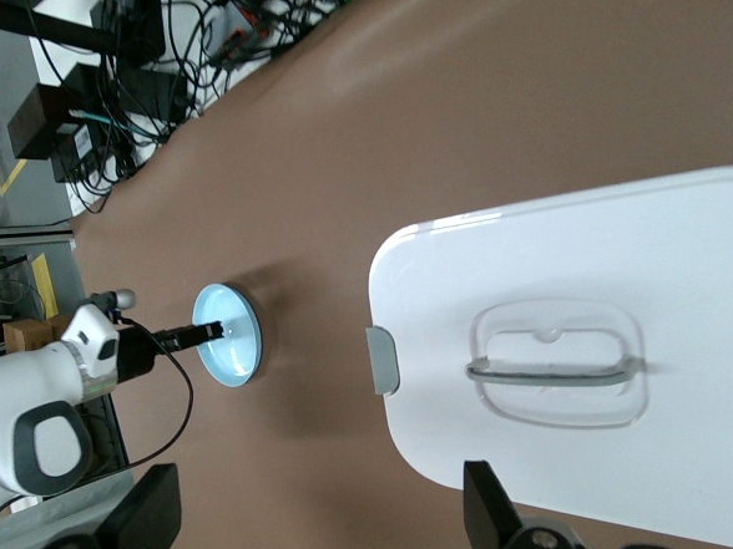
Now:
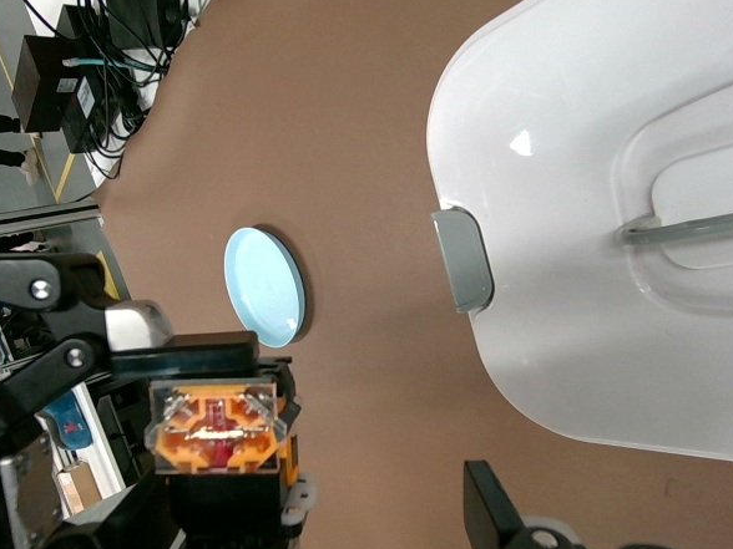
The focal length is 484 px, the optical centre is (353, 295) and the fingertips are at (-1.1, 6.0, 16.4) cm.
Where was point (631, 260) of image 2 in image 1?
[473, 381]
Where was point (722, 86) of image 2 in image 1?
[533, 299]
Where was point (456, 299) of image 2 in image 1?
[376, 385]
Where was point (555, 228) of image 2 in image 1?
[436, 354]
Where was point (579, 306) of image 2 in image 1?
[445, 402]
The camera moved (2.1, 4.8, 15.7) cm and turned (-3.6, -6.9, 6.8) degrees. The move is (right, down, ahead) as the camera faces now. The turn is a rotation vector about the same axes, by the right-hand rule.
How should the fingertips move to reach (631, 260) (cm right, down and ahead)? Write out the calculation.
Same point in image 1: (473, 381)
Lens distortion: small
With the camera's turn undone = (473, 381) rotated by (3.6, 6.9, -6.8) degrees = (544, 334)
Parallax in x = 544 - 631 = -87 px
Pixels from centre = 544 - 353 = 191 px
Depth = (focal length * move right - pixels from centre * move ahead) / parallax = (484 * 2.1 - 191 * 15.7) / (-87) = (1016.4 - 2998.7) / (-87) = -1982.3 / (-87) = 22.8 cm
Right of the camera = (x - centre x) * depth / focal length = (631 - 353) * 22.8 / 484 = 13.1 cm
Down from the camera = (y - centre y) * depth / focal length = (260 - 295) * 22.8 / 484 = -1.6 cm
From the fingertips = (right, down, depth) - fingertips = (13.1, -1.6, 22.8) - (-1.1, 6.0, 16.4) = (14.2, -7.6, 6.4) cm
Between the fingers? no
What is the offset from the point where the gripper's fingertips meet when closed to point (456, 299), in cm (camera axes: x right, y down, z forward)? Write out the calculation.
Same point in image 1: (376, 385)
Lens distortion: small
With the camera's turn undone = (376, 385) rotated by (3.6, 6.9, -6.8) degrees = (443, 348)
Parallax in y = 348 - 299 = 49 px
Pixels from centre = 348 - 295 = 53 px
Depth = (focal length * move down - pixels from centre * move ahead) / parallax = (484 * 4.8 - 53 * 15.7) / 49 = (2323.2 - 832.1) / 49 = 1491.1 / 49 = 30.4 cm
Right of the camera = (x - centre x) * depth / focal length = (456 - 353) * 30.4 / 484 = 6.5 cm
Down from the camera = (y - centre y) * depth / focal length = (299 - 295) * 30.4 / 484 = 0.3 cm
From the fingertips = (right, down, depth) - fingertips = (6.5, 0.3, 30.4) - (-1.1, 6.0, 16.4) = (7.6, -5.7, 14.0) cm
Between the fingers? no
